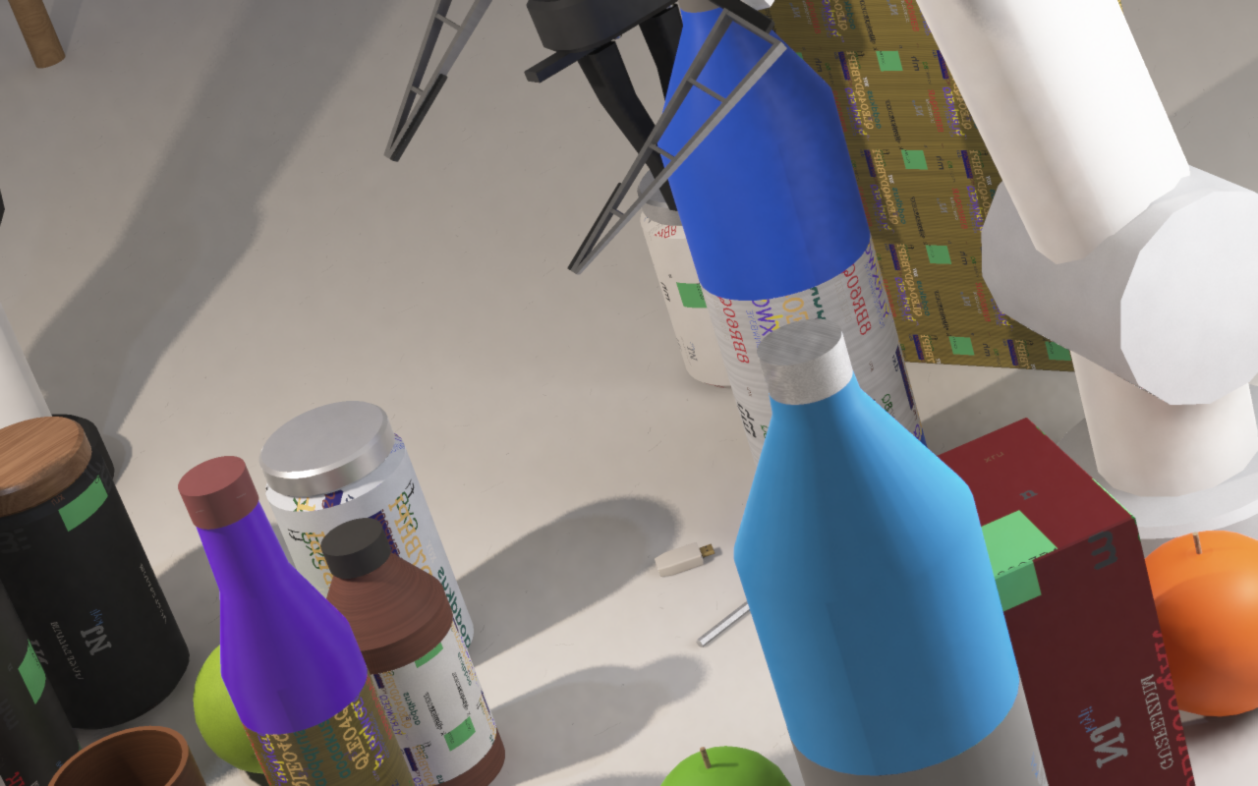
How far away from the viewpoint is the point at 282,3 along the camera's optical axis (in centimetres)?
234.7

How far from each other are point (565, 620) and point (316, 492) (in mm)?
159

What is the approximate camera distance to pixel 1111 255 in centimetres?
117.9

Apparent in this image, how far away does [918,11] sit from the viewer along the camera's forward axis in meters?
1.364

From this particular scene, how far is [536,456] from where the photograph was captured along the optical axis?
1531 millimetres

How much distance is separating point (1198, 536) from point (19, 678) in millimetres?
561

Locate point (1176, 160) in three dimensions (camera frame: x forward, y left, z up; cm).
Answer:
(118.9, -24.6, 10.4)

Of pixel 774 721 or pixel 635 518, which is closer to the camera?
pixel 774 721

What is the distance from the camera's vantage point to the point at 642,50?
79.38 inches

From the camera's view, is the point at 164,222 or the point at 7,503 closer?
the point at 7,503

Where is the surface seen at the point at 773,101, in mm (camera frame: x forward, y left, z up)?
(1242, -68, 136)

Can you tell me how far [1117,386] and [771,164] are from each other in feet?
0.628

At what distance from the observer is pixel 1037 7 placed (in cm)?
111.8

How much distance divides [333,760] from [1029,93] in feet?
1.372

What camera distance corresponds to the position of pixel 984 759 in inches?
37.47

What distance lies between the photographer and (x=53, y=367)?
182.3 cm

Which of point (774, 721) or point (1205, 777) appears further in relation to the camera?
point (774, 721)
